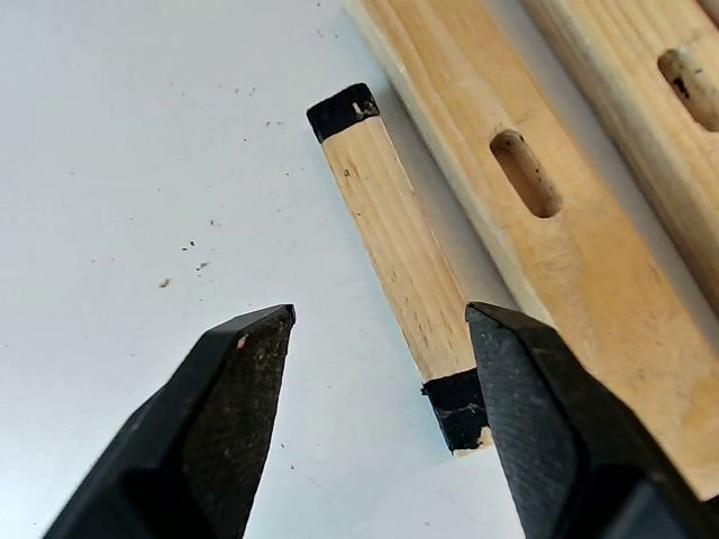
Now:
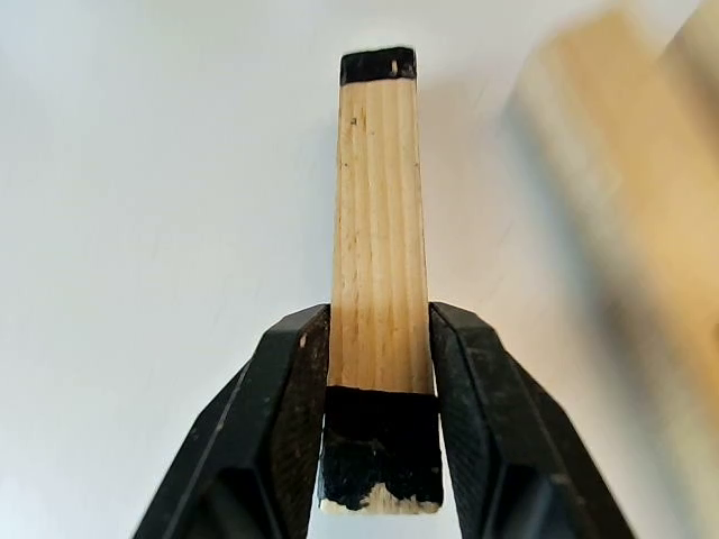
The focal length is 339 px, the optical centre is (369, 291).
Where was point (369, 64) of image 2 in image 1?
moved
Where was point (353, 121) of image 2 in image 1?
moved
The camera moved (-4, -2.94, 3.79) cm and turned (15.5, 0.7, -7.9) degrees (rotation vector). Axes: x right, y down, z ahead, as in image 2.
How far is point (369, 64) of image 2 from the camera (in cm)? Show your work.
Same point in image 1: it moved, so can't triangulate
Depth by eye ≈ 12.1 cm
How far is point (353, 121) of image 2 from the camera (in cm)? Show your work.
Same point in image 1: it moved, so can't triangulate
Depth by eye ≈ 11.5 cm
